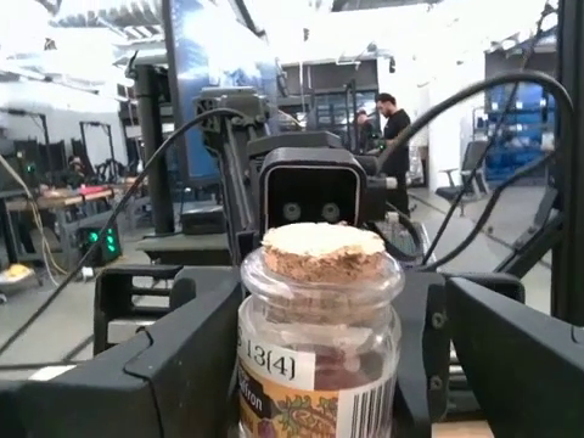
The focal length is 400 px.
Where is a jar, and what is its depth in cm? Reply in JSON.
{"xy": [318, 327], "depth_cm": 8.2}
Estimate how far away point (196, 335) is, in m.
0.075
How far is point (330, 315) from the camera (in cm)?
8.1
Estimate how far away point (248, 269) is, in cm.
8.8
